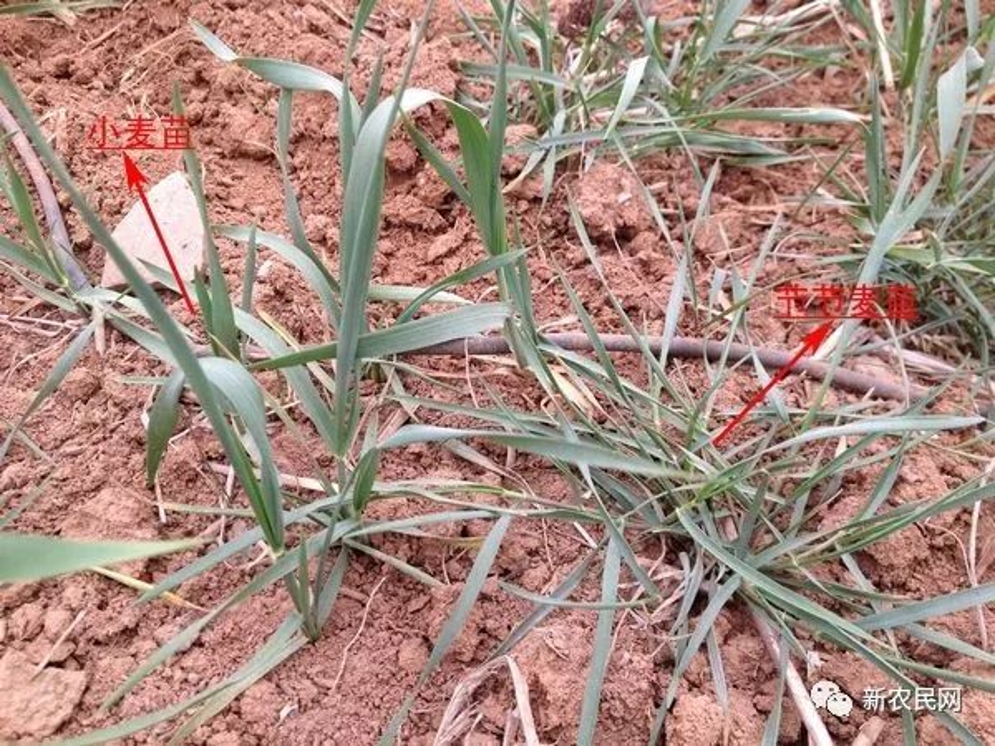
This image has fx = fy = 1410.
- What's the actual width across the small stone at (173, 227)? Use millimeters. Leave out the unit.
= 55
